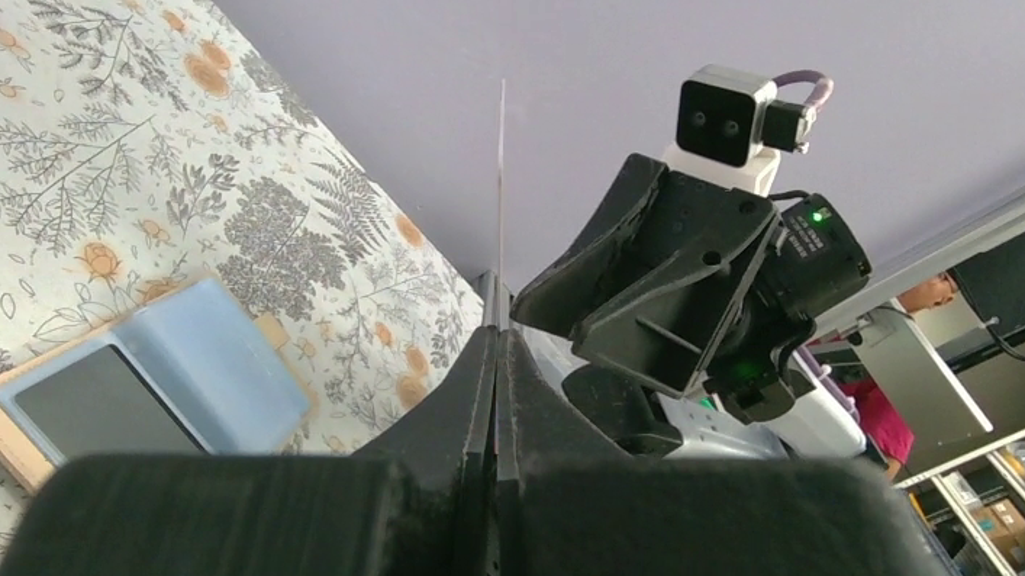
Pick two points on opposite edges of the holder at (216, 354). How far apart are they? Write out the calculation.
True size ≈ 14.4 cm
Edges: (12, 475), (274, 348)
Size in pixels = √((274 - 12)² + (475 - 348)²) = 291 px
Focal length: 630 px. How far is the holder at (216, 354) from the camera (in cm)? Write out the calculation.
Depth = focal length · true size / size in pixels = 630 · 14.4 / 291 = 31.2 cm
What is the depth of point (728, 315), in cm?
28.7
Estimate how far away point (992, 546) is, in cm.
322.8
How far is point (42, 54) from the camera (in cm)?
36.1
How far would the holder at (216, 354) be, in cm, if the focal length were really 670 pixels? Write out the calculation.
Depth = focal length · true size / size in pixels = 670 · 14.4 / 291 = 33.2 cm
